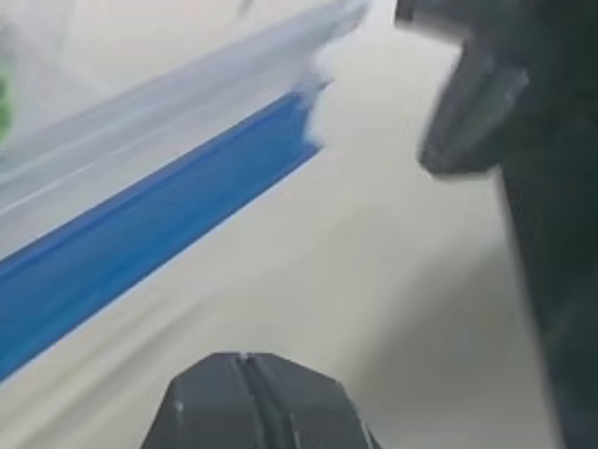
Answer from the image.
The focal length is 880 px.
<question>How far does the point at [407, 217] lie from the point of view of this shot? A rough figure will do. Tell me briefly.</question>
<answer>Approximately 36 centimetres.</answer>
<question>Tell me the distance from the viewpoint to the point at [420, 284]. A rough figure will do. Tell me briefly.</question>
<answer>Maybe 33 centimetres.</answer>
<question>Is the point at [433, 365] or is the point at [159, 365] the farther one from the camera? Tell me briefly.</question>
<answer>It would be the point at [433, 365].</answer>
<question>So which is further, the point at [349, 327] or the point at [50, 336]? Tell me briefly.</question>
<answer>The point at [349, 327] sits farther back.</answer>
<question>Does the point at [454, 3] sit beyond the 11 centimetres mark from the camera? Return a boolean.</question>
<answer>true</answer>
<question>What is the distance between the point at [454, 3] and the point at [349, 327], measured point to point? A rough figure will do. Tell me briefly.</question>
<answer>Around 10 centimetres.</answer>
<question>How far is the point at [433, 365] located from the point at [159, 365]? A rough figure will do. Tell me briefly.</question>
<answer>Best guess: 10 centimetres.</answer>
